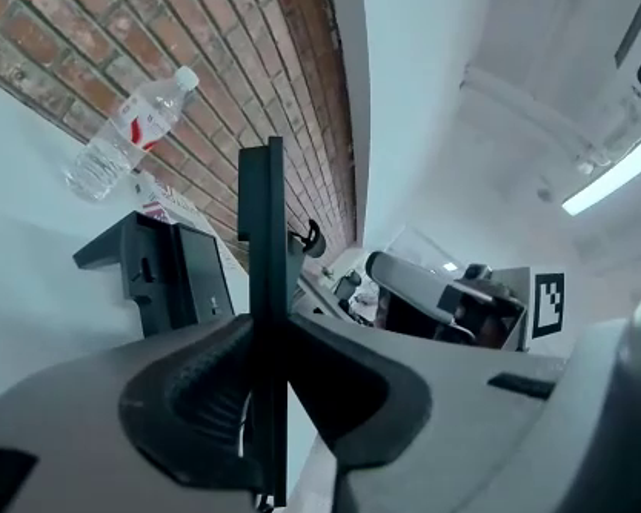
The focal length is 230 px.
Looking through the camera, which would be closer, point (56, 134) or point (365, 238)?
point (56, 134)

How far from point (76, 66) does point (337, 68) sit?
756 mm

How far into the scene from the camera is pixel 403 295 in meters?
0.184

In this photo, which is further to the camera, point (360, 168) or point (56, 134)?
point (360, 168)

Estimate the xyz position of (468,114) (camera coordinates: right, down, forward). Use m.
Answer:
(1.702, -1.427, 2.133)

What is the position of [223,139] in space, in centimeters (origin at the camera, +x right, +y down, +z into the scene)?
(-25.2, -31.1, 52.7)

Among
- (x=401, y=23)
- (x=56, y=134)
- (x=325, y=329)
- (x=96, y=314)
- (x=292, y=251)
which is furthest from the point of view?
(x=292, y=251)

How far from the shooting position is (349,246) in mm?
3166

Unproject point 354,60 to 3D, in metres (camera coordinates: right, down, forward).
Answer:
(0.134, -0.577, 0.558)

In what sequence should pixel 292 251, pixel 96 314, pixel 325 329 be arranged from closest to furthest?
pixel 325 329 → pixel 96 314 → pixel 292 251

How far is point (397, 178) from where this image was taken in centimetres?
181.7

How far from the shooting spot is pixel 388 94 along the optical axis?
75.1 cm

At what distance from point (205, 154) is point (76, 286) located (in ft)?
1.623

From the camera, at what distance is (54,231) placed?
0.448ft

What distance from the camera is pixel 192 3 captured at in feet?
0.723

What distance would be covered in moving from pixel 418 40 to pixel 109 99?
3.365ft

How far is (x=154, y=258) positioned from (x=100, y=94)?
381mm

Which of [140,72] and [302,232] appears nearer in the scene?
[140,72]

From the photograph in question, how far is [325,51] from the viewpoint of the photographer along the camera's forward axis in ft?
1.792

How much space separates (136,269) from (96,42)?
410 millimetres

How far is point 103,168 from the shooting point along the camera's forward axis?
7.61 inches

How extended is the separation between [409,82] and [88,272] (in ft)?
3.871

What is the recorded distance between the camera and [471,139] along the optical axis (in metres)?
2.361
